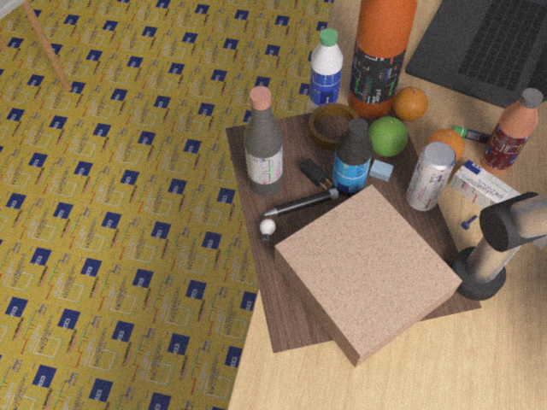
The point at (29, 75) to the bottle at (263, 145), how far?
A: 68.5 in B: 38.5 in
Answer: A
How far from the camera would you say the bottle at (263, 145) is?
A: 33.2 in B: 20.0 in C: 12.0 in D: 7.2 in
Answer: A
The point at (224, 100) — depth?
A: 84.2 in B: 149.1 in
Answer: A
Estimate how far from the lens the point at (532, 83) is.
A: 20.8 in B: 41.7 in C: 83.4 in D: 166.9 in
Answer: B
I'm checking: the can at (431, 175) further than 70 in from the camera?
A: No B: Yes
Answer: A
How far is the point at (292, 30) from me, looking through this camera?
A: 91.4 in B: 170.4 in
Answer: A
